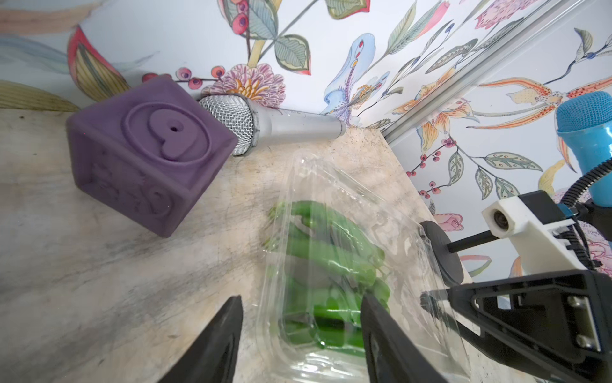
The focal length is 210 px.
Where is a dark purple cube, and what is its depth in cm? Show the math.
Pixel: (151, 148)
Endpoints: (101, 201), (184, 91)
Size in pixels = √((184 - 101)² + (201 - 91)²) = 138 px
Actual size ≈ 7.4 cm
Distance = focal length · actual size / size in pixels = 210 · 7.4 / 138 = 11.3 cm
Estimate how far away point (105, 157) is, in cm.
9.6
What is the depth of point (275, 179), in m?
0.221
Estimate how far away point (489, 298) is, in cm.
16.0
